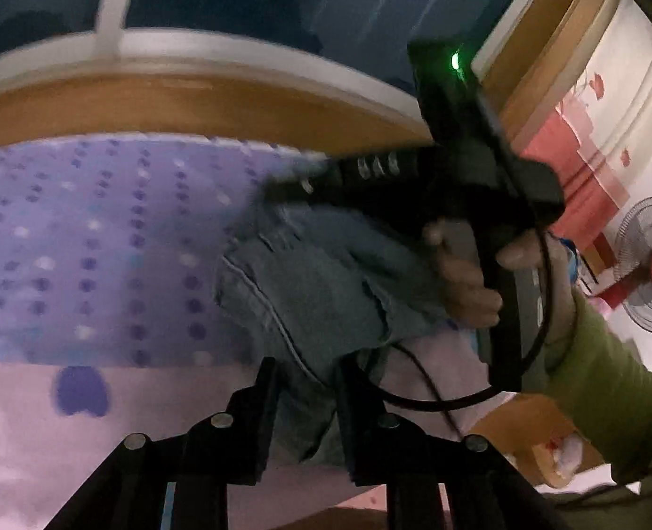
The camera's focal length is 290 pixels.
how much farther is the point at (x=346, y=60) compared to the point at (x=165, y=169)
=> 15.8 centimeters
Which is further off, the point at (x=134, y=447) or the point at (x=304, y=418)?
=> The point at (x=304, y=418)
Of the point at (x=229, y=65) and the point at (x=136, y=273), which sits deeper in the scene?
=> The point at (x=229, y=65)
Find the distance between the point at (x=164, y=194) and the camera.
=> 22.8 centimeters
